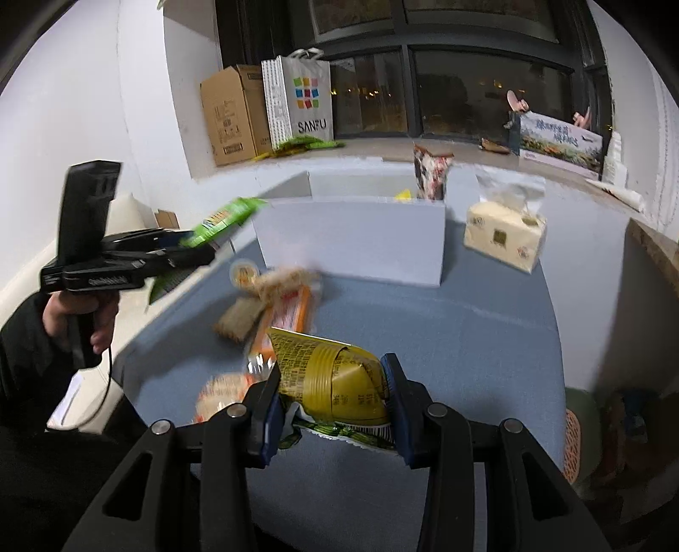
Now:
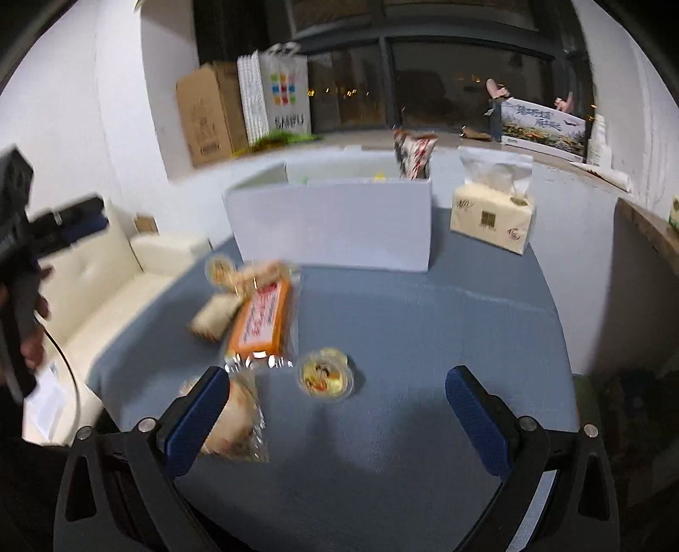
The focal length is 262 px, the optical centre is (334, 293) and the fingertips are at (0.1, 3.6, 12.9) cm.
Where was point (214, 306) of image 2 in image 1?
[238, 309]
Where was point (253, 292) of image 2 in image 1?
[276, 298]
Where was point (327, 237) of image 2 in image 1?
[346, 250]
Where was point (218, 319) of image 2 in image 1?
[242, 322]
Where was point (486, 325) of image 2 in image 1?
[490, 341]
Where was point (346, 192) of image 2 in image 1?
[366, 210]
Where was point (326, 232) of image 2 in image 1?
[345, 246]
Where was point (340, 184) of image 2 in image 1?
[361, 202]
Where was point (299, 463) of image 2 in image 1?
[315, 456]
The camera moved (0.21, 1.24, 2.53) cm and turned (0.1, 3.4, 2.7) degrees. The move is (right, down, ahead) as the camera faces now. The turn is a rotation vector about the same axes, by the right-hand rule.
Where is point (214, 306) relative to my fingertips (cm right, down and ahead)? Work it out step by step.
Same point in image 1: (238, 309)
Lens distortion: too large to triangulate
Estimated depth: about 29.3 cm
Right of the camera: about -14.6 cm
Down from the camera: about 1.6 cm
From the fingertips = (right, down, depth) - fingertips = (-14.6, 1.6, 29.3) - (0.1, 3.6, 12.9) = (-14.7, -2.0, 16.4) cm
Between the fingers? no
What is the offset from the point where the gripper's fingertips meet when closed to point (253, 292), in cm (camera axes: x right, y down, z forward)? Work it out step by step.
Same point in image 1: (276, 298)
Lens distortion: small
Corrected for the turn = (276, 298) rotated by (-0.1, -3.4, -2.7) degrees = (260, 302)
Shift in y = 302 - 292 = 10 px
Pixels from centre = 302 - 293 = 9 px
Depth = (focal length * move down - pixels from centre * move ahead) / shift = (262 * 1.24 - 9 * 2.53) / 10 = (324.88 - 22.77) / 10 = 302.11 / 10 = 30.2 cm
Right of the camera: about -9.6 cm
Down from the camera: about -0.2 cm
From the fingertips = (right, down, depth) - fingertips = (-9.6, -0.2, 30.2) - (0.1, 3.6, 12.9) = (-9.7, -3.8, 17.3) cm
Between the fingers? no
